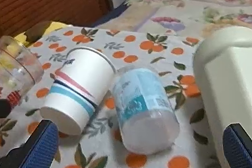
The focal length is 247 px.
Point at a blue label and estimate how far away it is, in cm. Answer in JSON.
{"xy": [144, 108], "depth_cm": 21.0}
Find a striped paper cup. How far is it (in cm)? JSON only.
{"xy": [78, 88], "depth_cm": 24.9}
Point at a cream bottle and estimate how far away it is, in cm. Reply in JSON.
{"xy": [243, 88], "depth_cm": 18.6}
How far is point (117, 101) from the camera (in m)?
0.238
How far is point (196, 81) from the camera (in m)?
0.261
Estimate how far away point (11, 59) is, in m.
0.219
